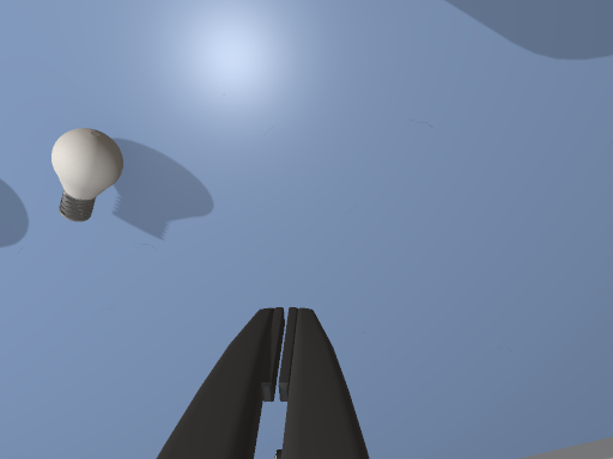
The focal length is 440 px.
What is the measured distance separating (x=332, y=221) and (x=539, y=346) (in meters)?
0.157

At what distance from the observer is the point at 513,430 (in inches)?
12.08

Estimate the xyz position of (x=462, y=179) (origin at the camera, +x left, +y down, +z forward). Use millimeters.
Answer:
(-77, -24, 213)

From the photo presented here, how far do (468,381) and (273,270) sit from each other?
0.154 meters

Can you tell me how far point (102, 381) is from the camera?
0.306 meters

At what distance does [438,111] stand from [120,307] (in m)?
0.211

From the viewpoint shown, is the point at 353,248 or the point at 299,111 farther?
the point at 353,248

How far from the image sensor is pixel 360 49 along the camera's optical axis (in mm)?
187

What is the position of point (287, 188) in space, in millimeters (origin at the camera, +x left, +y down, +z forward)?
(9, -21, 222)

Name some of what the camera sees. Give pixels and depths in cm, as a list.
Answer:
- bulb [85, 170]: 19.5 cm

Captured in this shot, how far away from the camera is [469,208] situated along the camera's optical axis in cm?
22.0

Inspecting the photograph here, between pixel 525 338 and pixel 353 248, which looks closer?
pixel 353 248

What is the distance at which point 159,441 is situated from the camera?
33.7cm

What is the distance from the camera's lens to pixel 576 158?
20.3cm

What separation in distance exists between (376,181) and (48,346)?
236 mm

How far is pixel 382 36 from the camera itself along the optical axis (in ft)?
0.604

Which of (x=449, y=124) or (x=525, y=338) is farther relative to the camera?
(x=525, y=338)

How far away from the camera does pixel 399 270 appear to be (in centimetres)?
24.2
